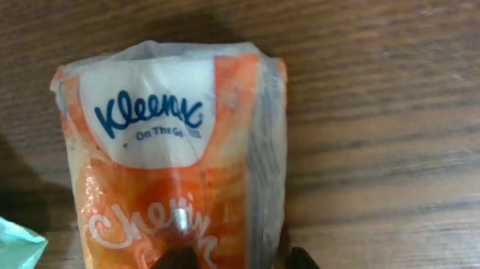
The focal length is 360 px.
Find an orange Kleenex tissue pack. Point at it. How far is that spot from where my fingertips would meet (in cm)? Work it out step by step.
Where the fingertips would meet: pixel (229, 267), depth ~ 9.5 cm
Orange Kleenex tissue pack: pixel (171, 106), depth ~ 7.9 cm
Forward = object depth - fingertip depth = 7.9 - 9.5 = -1.6 cm
Right of the fingertips ~ -1.3 cm
Down from the fingertips ~ -4.2 cm
Total distance = sqrt(forward**2 + right**2 + down**2) = sqrt((-1.6)**2 + (-1.3)**2 + (-4.2)**2) = 4.7 cm
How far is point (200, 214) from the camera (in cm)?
8.3
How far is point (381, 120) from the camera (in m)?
0.09
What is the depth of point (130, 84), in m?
0.08
